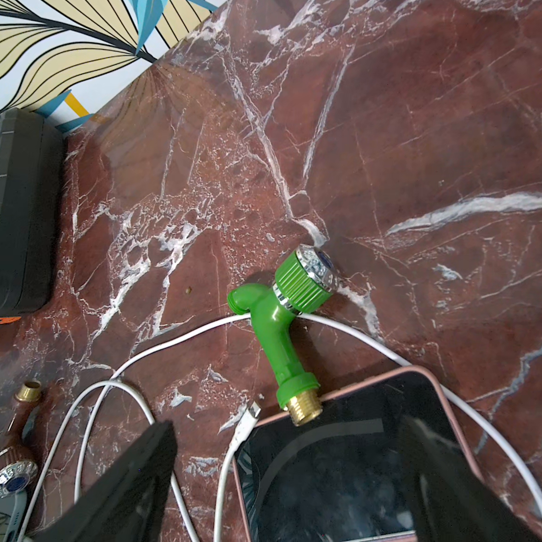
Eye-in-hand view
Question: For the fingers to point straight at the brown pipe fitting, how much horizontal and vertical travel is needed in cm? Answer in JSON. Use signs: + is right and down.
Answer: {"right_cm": -29.0, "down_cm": 23.8}

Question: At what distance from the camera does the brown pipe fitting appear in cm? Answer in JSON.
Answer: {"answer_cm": 32.7}

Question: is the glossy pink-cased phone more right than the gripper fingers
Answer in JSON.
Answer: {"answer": true}

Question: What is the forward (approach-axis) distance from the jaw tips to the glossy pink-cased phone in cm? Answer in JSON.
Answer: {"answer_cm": 7.6}

